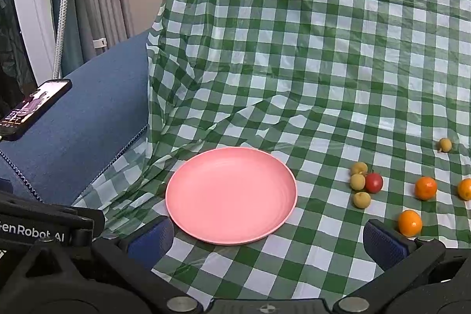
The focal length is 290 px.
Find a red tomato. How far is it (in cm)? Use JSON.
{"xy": [374, 179], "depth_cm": 44.9}
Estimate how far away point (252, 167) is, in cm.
49.4
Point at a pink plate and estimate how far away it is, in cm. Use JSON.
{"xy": [229, 195], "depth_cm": 45.0}
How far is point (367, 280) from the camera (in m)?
0.333
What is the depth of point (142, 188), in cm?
44.2
